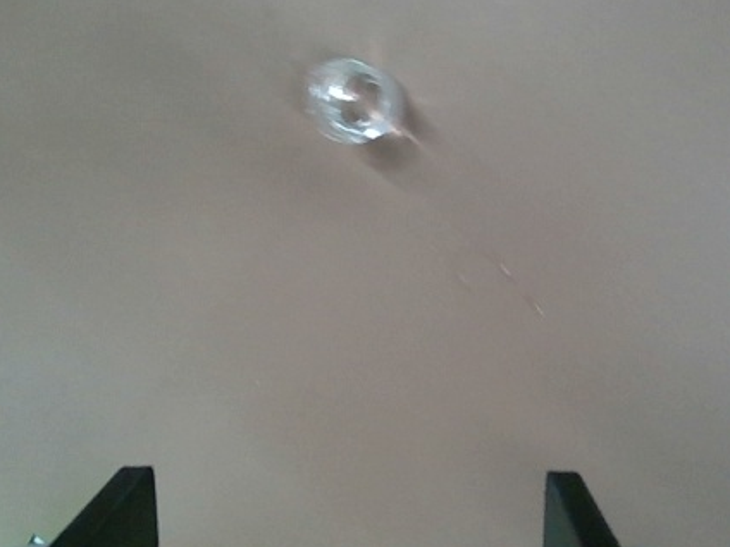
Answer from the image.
need distance the point at column 329, row 301 to the point at column 303, row 313
Give it in inches. 0.9 in or so.
How distant is the point at column 407, row 157 from the point at column 699, row 336, in inches? approx 8.8 in
Estimate the real-world distance between the point at column 648, row 11 and the point at column 441, row 102. Give it in inches. 5.4 in or so.
quick q: the point at column 648, row 11 under 7.1 in from the cam? No
The point at column 441, row 102 is it farther from camera than the point at column 303, row 313? No
Where along the depth axis is the point at column 699, row 336, counting from the camera, in inches? Roughly 16.5 in.
Which is the more faraway one, the point at column 520, row 128 or the point at column 329, row 301? The point at column 329, row 301, I'd say.
